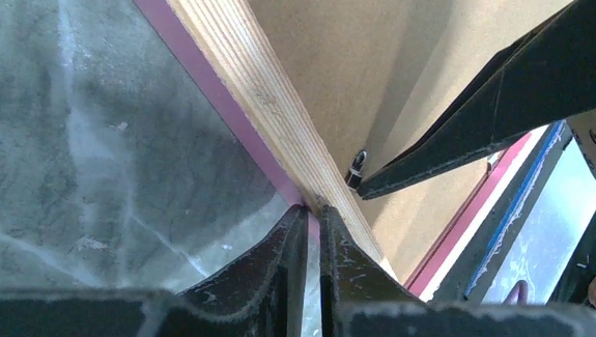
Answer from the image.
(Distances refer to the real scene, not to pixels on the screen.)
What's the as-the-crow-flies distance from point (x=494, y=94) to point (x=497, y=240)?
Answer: 0.278 m
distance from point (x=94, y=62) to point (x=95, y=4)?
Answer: 0.012 m
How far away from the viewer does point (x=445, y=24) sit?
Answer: 0.174 m
